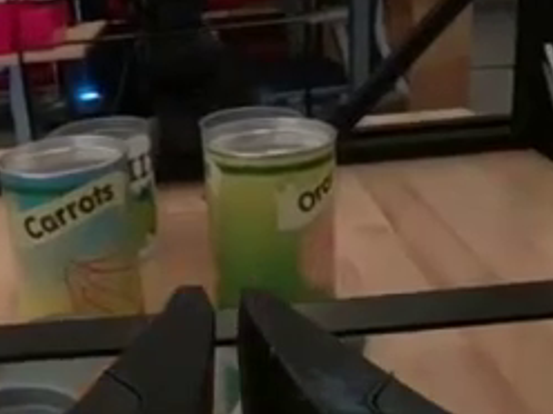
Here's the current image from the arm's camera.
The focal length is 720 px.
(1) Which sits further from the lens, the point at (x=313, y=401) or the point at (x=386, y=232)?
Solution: point at (x=386, y=232)
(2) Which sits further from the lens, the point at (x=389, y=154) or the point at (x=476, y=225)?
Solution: point at (x=389, y=154)
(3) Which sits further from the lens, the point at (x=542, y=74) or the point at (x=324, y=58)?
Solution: point at (x=324, y=58)
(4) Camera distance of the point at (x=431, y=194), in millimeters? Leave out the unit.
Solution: 694
